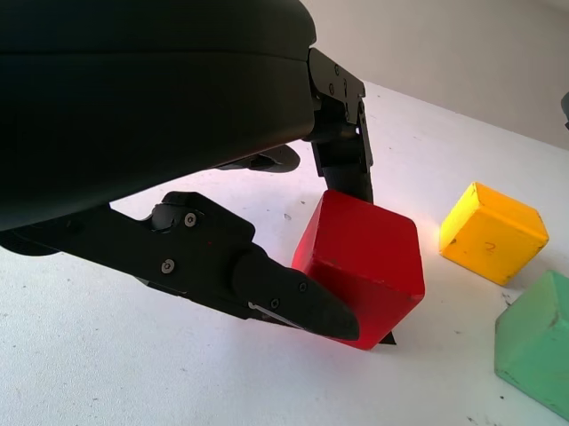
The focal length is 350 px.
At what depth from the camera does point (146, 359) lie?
3.23 inches

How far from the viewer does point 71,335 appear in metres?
0.08

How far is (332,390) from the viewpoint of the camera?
87 mm

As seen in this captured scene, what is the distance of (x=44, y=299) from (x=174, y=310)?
0.03m

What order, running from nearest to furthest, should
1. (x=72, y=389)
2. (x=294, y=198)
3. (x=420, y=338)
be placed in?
(x=72, y=389) → (x=420, y=338) → (x=294, y=198)

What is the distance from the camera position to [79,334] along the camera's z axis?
0.08m

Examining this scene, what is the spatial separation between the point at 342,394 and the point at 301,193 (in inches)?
3.26

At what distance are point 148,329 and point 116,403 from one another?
1.8 cm

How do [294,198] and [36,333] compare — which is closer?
[36,333]

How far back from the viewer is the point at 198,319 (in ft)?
0.30

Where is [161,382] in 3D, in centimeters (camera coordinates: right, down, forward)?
(-2.8, 3.9, 7.9)

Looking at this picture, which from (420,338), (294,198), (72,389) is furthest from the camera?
(294,198)

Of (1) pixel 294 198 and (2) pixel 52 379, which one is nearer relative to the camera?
(2) pixel 52 379

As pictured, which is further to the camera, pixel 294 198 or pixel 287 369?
pixel 294 198

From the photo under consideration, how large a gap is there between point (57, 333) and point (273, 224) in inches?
2.97

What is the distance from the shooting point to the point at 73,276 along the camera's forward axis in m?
0.09

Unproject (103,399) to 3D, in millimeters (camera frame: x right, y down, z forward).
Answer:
(-39, 40, 74)

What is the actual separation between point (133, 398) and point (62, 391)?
0.57 inches

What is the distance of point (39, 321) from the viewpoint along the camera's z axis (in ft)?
0.27

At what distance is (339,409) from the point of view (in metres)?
0.08

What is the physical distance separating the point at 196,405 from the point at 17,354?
41mm

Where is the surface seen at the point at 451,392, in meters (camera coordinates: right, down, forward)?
(0.046, 0.050, 0.095)

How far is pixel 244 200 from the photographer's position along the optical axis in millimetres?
139
